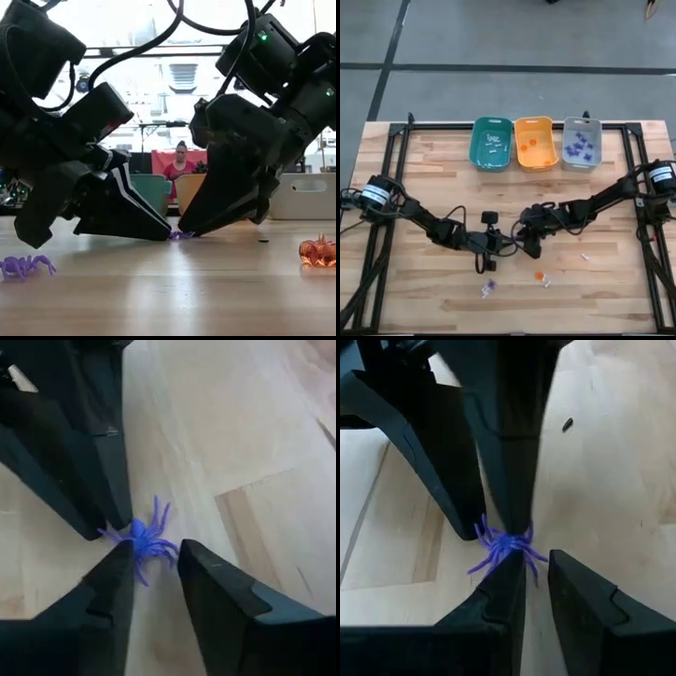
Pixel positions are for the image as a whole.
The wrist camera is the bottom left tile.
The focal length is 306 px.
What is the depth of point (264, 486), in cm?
10.8
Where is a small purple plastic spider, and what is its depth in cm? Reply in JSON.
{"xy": [143, 539], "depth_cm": 11.6}
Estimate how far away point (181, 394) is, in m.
0.136
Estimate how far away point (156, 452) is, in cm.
13.0
